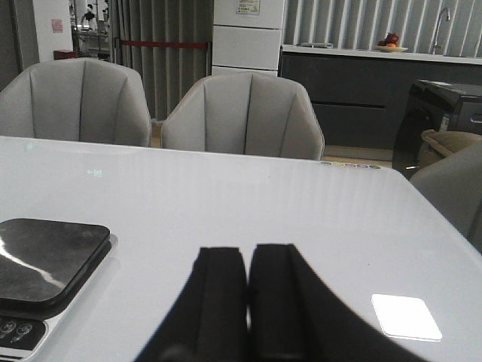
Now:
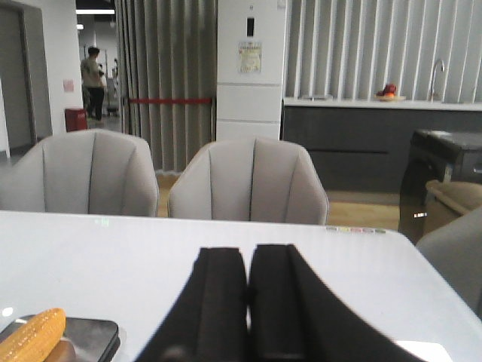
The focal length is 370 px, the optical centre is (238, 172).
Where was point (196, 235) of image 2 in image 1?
[190, 166]
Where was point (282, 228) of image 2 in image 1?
[276, 160]
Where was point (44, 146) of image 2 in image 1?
[32, 73]
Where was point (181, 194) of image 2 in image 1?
[175, 127]
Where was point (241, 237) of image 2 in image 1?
[234, 170]
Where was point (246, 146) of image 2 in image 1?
[243, 82]
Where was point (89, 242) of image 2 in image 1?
[80, 165]
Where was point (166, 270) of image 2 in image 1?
[159, 191]
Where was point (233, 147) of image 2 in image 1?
[229, 82]
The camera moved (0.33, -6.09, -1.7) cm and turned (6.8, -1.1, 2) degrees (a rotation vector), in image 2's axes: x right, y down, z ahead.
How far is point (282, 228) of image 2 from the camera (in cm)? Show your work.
In image 1: (276, 160)
Lens distortion: small
With the camera's turn undone = (276, 160) rotated by (-6.8, 1.1, -2) degrees = (284, 203)
Shift in y = 203 − 228 = -25 px
Pixels from centre = 203 − 172 = 31 px
Depth = (focal length × move down − pixels from centre × move ahead) / shift = (370 × (-6.09) − 31 × (-1.7)) / (-25) = (-2253.3 − (-52.7)) / (-25) = -2200.6 / (-25) = 88.0 cm
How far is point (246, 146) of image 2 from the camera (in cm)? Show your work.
In image 1: (243, 82)
Lens distortion: small
With the camera's turn undone = (243, 82) rotated by (-6.8, 1.1, -2) degrees = (248, 127)
Shift in y = 127 − 146 = -19 px
Pixels from centre = 127 − 172 = -45 px
Depth = (focal length × move down − pixels from centre × move ahead) / shift = (370 × (-6.09) − (-45) × (-1.7)) / (-19) = (-2253.3 − 76.5) / (-19) = -2329.8 / (-19) = 122.6 cm
